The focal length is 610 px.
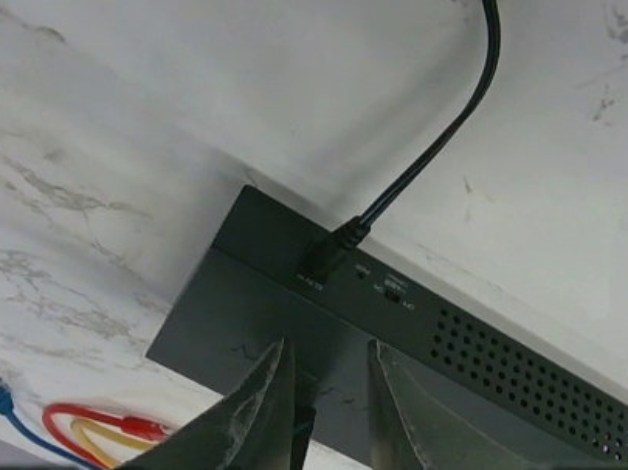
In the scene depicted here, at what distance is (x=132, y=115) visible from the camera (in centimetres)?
17.5

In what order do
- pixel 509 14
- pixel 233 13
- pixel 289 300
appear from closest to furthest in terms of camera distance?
1. pixel 509 14
2. pixel 233 13
3. pixel 289 300

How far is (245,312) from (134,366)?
16.8 cm

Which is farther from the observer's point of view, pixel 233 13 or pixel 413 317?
pixel 413 317

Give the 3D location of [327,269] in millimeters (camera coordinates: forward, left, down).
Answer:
(172, -4, 10)

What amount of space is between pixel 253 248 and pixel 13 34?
0.085 m

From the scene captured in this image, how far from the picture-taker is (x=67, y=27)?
6.22 inches

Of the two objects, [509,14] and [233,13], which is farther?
[233,13]

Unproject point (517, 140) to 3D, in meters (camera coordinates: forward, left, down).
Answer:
(0.138, -0.046, -0.021)

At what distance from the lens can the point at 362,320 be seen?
17.5 cm

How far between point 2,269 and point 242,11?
20.8 cm

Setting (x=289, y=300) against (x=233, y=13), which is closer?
(x=233, y=13)

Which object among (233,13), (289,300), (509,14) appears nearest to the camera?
(509,14)

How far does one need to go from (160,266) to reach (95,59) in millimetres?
92

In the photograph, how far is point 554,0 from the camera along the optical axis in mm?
112

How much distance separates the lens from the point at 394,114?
0.473ft

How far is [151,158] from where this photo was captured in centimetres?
18.8

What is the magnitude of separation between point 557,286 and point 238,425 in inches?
4.52

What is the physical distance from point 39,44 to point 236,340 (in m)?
0.105

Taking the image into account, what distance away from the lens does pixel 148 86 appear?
16.4 centimetres

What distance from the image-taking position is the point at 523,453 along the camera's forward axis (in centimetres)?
19.8

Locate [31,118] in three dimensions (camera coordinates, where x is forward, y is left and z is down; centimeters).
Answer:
(19.2, 8.7, -3.6)

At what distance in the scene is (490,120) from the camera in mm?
136
